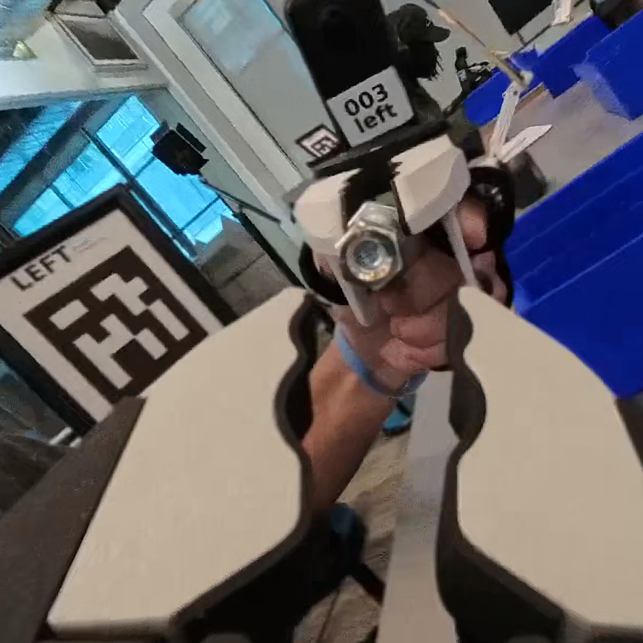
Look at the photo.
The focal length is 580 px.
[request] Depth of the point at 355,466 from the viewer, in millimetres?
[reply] 437
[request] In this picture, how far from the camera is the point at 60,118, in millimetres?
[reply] 5042
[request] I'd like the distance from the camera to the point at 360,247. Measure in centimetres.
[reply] 17.3
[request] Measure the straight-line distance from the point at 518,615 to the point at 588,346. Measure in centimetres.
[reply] 33.8
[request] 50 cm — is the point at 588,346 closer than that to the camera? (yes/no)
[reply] Yes
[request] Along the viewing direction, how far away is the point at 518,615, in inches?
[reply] 2.5
